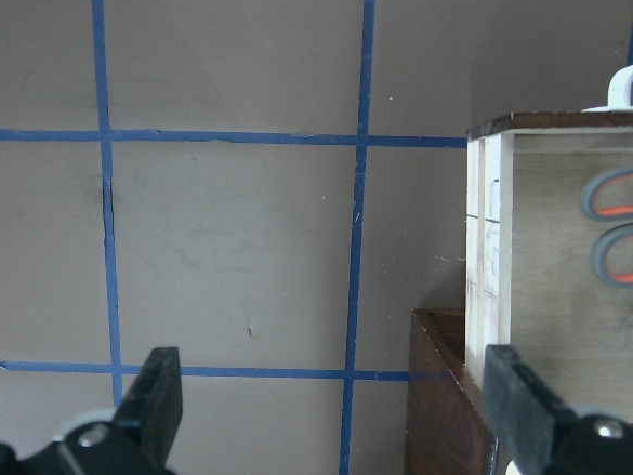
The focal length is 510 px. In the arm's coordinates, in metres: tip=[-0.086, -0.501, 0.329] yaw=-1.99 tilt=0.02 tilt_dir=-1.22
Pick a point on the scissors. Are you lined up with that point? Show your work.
Scissors: pixel (609, 177)
Going straight down, the gripper lands at: (311, 202)
Gap right in the picture ≈ 0.213 m
Gap up in the picture ≈ 0.030 m
Picture right, in the arm's axes = (cos(yaw), sin(yaw)) = (cos(-1.99), sin(-1.99)) = (-0.407, -0.913)
Picture up, in the arm's axes = (-sin(yaw), cos(yaw)) = (0.913, -0.407)
Move = gap right × picture right + gap up × picture up = 0.213 × (-0.407, -0.913) + 0.030 × (0.913, -0.407) = (-0.059, -0.207) m
Target = tip + move = (-0.086, -0.501) + (-0.059, -0.207) = (-0.145, -0.708) m
Length of the move = √((-0.059)² + (-0.207)²) = 0.215 m
Lined up (within 0.02 m)? 0.215 ≥ 0.02, so no
